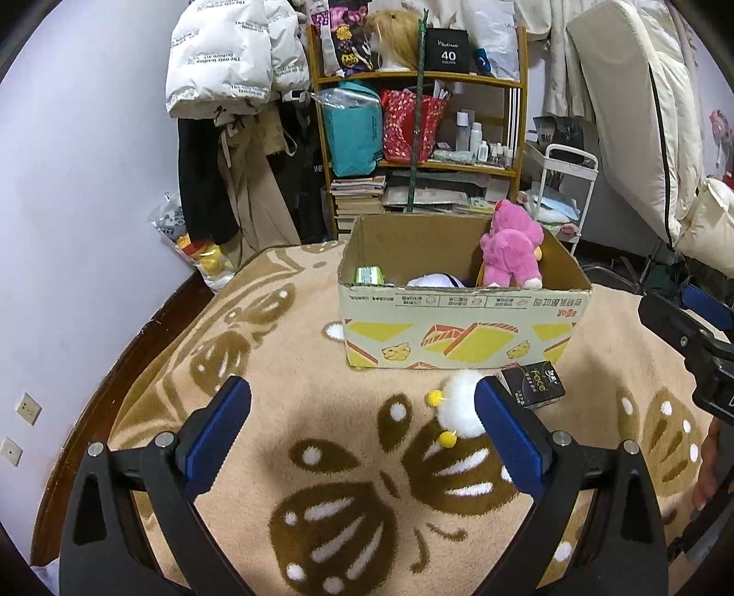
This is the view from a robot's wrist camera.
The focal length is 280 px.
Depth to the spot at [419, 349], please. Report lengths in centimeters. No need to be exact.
Approx. 26 centimeters.
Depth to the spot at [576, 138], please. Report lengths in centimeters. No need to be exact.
Approx. 54 centimeters.
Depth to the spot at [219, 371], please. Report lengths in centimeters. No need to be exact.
Approx. 31 centimeters.
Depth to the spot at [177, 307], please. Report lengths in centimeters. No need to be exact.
Approx. 103 centimeters.
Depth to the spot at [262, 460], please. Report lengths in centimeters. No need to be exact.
Approx. 22 centimeters.
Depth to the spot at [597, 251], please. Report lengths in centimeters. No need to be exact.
Approx. 108 centimeters.
